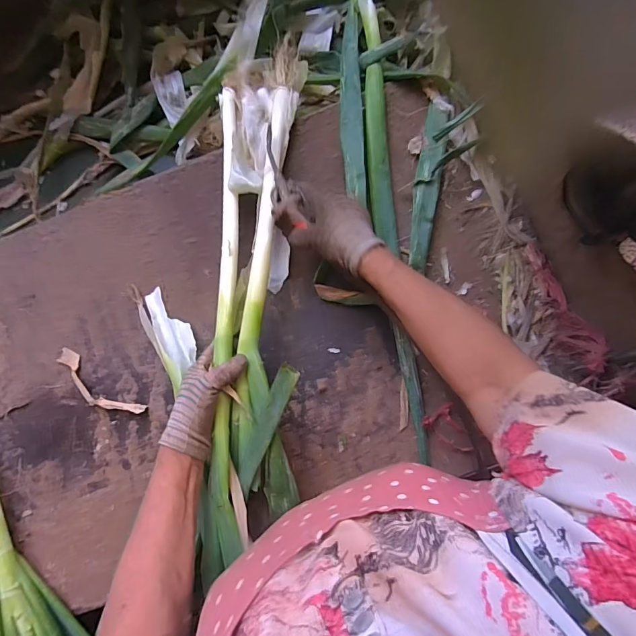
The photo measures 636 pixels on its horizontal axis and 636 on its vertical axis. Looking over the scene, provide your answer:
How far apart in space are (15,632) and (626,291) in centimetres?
82.5

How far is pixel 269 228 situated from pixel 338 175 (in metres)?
0.14

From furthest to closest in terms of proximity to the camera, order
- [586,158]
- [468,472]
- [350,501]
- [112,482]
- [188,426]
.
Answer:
1. [112,482]
2. [468,472]
3. [188,426]
4. [586,158]
5. [350,501]

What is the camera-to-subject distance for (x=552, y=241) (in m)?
0.51

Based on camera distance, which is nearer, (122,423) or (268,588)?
(268,588)

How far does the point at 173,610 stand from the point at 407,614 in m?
0.26

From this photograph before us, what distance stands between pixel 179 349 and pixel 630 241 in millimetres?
539

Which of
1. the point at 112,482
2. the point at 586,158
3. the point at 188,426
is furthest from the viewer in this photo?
the point at 112,482

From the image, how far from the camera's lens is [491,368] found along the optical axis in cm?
38.4

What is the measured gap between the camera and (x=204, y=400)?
466 mm

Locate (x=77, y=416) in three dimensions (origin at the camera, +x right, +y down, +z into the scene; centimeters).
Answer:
(-36.9, 15.1, 60.8)

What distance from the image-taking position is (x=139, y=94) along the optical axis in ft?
2.67

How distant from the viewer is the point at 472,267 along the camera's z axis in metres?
0.58

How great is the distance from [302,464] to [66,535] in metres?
0.36

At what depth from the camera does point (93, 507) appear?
22.84 inches

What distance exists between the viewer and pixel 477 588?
0.21 meters

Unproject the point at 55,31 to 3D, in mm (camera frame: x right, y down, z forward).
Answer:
(-540, -590, 815)

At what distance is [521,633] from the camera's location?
0.18 metres

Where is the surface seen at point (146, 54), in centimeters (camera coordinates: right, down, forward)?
(-35.2, -54.3, 81.5)

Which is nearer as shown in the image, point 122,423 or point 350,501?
point 350,501

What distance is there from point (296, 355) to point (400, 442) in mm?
190

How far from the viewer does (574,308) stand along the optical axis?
19.90 inches

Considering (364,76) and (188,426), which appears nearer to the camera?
(188,426)
